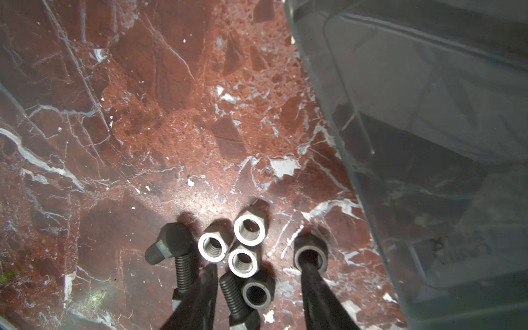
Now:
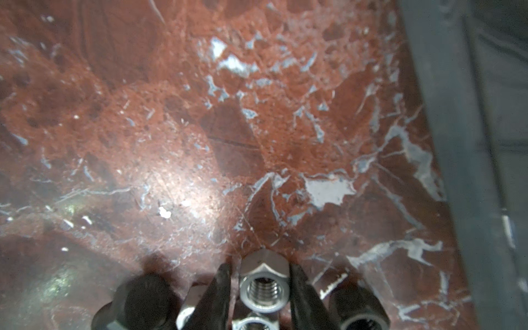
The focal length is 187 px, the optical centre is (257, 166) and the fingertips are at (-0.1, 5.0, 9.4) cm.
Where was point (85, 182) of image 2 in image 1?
[149, 165]
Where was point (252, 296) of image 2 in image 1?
[242, 234]
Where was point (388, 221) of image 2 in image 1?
[324, 186]
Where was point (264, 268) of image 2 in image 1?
[248, 213]
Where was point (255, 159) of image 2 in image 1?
[241, 148]
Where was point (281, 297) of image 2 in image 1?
[259, 235]
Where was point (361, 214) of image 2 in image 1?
[306, 181]
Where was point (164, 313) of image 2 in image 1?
[187, 246]
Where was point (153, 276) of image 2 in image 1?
[182, 225]
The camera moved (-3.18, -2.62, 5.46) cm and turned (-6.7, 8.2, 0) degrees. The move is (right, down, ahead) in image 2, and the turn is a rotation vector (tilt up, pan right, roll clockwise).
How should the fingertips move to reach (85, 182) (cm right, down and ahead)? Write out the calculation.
Match in image 1: (149, 165)
Lens distortion: small
With the camera's turn undone = (149, 165) rotated by (6.7, -8.2, 0) degrees = (109, 142)
Disparity in y = 142 − 182 = -40 px
Pixels from centre = 142 − 166 = -24 px
Depth = (focal length × move down − pixels from centre × move ahead) / disparity = (187 × (-2.62) − (-24) × 5.46) / (-40) = (-489.94 − (-131.04)) / (-40) = -358.9 / (-40) = 9.0 cm
Right of the camera = (x − centre x) × depth / focal length = (85 − 257) × 9.0 / 187 = -8.3 cm
Down from the camera = (y − centre y) × depth / focal length = (182 − 166) × 9.0 / 187 = 0.8 cm
Offset = (right, down, depth) − fingertips = (-8.3, 0.8, 9.0) − (-0.1, 5.0, 9.4) = (-8.2, -4.2, -0.4) cm
Between the fingers? no
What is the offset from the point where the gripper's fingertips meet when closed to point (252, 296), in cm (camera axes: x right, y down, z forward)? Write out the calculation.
Match in image 1: (242, 234)
Lens distortion: small
With the camera's turn undone = (242, 234) rotated by (6.7, -8.2, 0) degrees = (216, 211)
Disparity in y = 211 − 296 = -85 px
Pixels from centre = 211 − 166 = 45 px
Depth = (focal length × move down − pixels from centre × move ahead) / disparity = (187 × (-2.62) − 45 × 5.46) / (-85) = (-489.94 − 245.7) / (-85) = -735.64 / (-85) = 8.7 cm
Right of the camera ≈ -0.2 cm
Down from the camera ≈ 5.7 cm
Offset = (right, down, depth) − fingertips = (-0.2, 5.7, 8.7) − (-0.1, 5.0, 9.4) = (-0.1, 0.7, -0.7) cm
Between the fingers? yes
